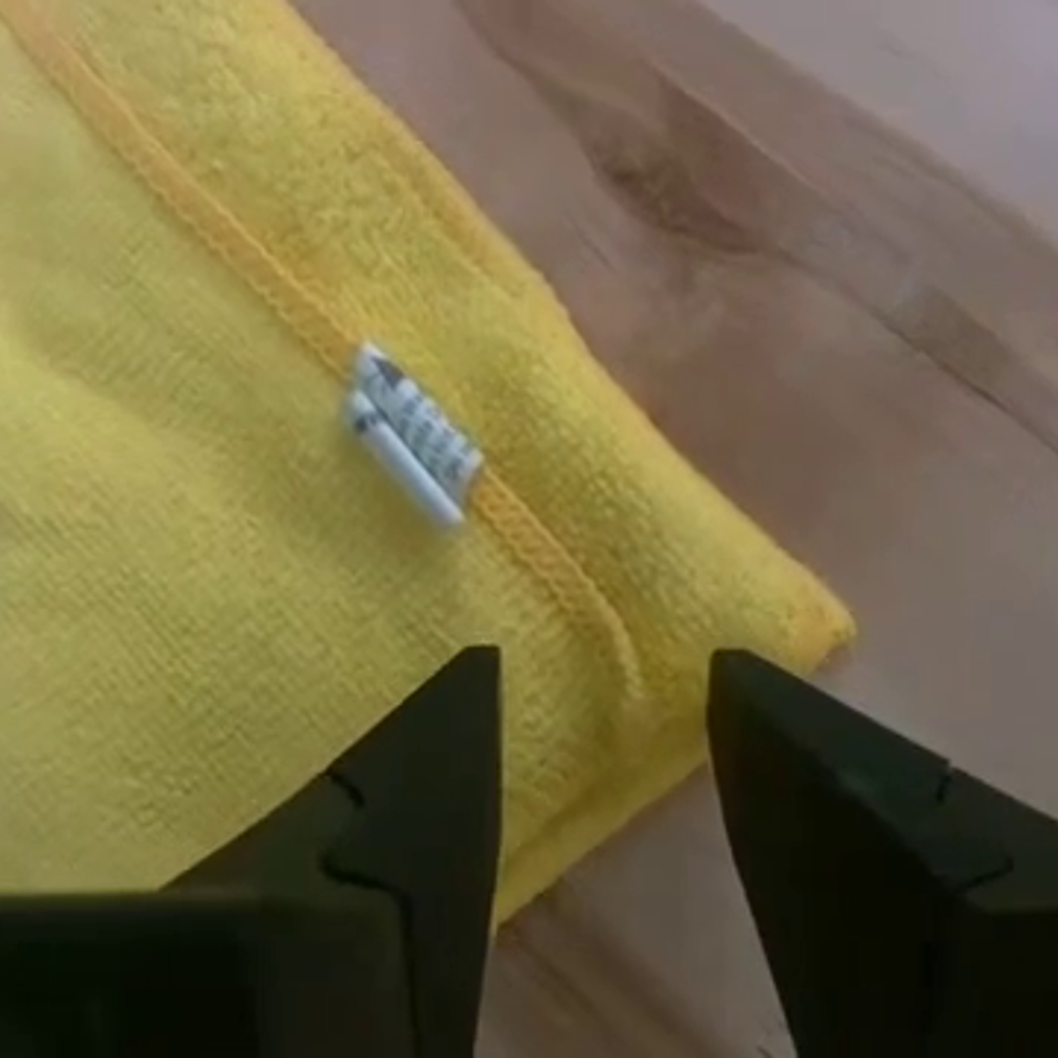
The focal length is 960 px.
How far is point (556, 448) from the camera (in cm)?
11.6
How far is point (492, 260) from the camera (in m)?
0.12
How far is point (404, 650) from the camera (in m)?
0.11
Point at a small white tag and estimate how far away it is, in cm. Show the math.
Pixel: (412, 436)
Opposite edges: (353, 365), (467, 500)
Apparent size = √((467 - 353)² + (500 - 365)²) = 177 px
Physical size ≈ 2.2 cm
Depth = focal length × physical size / apparent size = 960 × 2.2 / 177 = 11.9 cm
